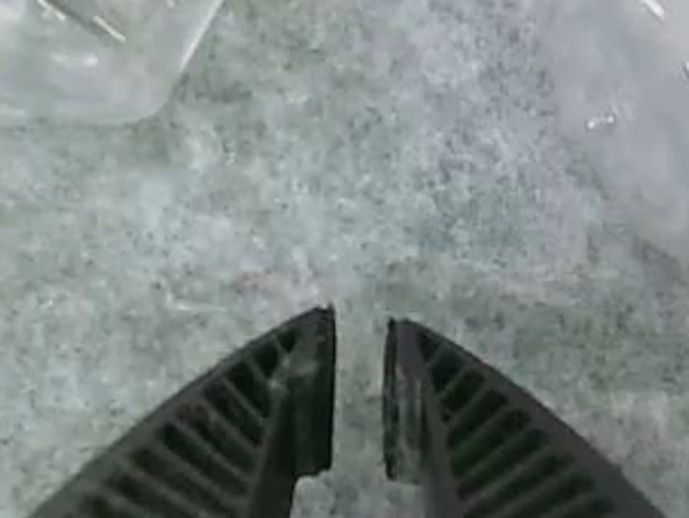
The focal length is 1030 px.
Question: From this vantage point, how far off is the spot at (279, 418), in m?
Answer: 0.106 m

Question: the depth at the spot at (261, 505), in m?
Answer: 0.098 m

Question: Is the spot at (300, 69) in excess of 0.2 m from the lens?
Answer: no

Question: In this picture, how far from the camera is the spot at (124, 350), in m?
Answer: 0.142 m

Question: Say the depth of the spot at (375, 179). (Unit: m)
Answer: 0.142 m

